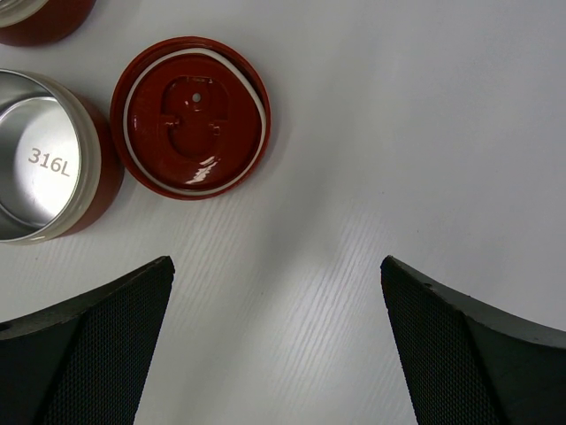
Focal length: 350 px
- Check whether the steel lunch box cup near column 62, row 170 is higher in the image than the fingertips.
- yes
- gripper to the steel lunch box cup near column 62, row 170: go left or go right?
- left
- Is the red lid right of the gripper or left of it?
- left
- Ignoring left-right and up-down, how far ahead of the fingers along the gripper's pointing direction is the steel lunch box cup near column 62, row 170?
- 114 mm
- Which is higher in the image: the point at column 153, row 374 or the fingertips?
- the fingertips
